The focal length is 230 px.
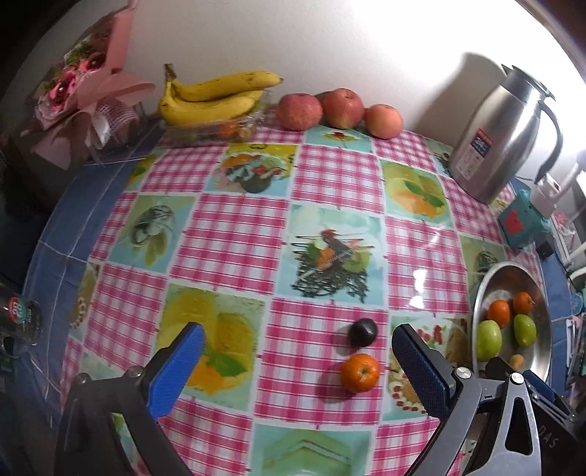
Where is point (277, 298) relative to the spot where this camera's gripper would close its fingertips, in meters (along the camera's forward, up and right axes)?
(0.093, -0.006, -0.019)

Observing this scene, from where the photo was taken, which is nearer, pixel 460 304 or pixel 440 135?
pixel 460 304

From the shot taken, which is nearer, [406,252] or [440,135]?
[406,252]

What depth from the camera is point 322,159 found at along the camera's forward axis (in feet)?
1.02

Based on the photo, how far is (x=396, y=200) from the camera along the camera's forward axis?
0.28 meters

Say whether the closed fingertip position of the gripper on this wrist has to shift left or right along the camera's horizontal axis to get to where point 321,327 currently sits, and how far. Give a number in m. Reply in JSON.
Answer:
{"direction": "right", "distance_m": 0.024}

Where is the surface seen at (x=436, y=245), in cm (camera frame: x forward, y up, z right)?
(25.6, 1.6, 18.4)

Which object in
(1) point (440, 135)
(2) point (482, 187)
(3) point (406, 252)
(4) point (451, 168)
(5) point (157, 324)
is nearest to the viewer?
(5) point (157, 324)

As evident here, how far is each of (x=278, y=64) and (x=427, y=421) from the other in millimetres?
575

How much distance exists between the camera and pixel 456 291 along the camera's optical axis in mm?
230

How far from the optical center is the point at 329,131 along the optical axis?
354mm

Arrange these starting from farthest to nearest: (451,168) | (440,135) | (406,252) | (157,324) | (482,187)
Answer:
1. (440,135)
2. (451,168)
3. (482,187)
4. (406,252)
5. (157,324)

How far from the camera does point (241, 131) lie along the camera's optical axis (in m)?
0.31

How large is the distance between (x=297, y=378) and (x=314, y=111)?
0.38 meters

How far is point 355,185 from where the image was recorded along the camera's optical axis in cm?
28.9

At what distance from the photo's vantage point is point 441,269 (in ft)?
0.79

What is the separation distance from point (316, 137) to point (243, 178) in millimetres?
151

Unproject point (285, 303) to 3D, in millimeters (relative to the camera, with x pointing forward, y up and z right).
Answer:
(222, -45, -11)

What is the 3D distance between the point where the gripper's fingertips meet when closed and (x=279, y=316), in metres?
0.09

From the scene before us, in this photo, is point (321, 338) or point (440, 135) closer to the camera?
point (321, 338)

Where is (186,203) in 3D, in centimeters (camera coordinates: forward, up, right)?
(27.2, 7.4, -15.0)

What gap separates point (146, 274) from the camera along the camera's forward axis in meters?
0.23

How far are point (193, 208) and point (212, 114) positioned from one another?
0.16 meters

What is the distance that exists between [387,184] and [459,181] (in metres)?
0.17

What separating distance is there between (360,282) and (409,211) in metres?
0.13

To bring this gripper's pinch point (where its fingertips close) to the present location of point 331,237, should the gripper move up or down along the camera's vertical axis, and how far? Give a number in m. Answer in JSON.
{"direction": "up", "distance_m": 0.059}

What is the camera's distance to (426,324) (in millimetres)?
213
